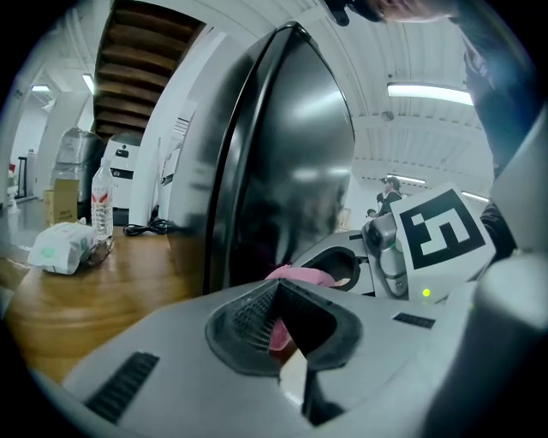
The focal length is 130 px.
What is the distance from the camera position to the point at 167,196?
1045 millimetres

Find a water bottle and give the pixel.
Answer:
(101,201)

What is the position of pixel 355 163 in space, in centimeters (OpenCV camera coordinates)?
(270.8, -179.6, 386.8)

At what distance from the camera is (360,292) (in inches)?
3.77

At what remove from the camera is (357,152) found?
325.3cm

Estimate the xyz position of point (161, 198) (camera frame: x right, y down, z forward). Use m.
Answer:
(-1.163, -0.181, 1.043)

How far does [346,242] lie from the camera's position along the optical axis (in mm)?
139

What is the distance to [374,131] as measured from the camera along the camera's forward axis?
2.110 m

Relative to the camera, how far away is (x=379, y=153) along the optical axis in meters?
2.816

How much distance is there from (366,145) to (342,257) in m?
3.951

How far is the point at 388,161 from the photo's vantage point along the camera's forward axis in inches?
115.88

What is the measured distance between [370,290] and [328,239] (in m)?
0.078

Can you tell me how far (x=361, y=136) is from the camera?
247.6 centimetres
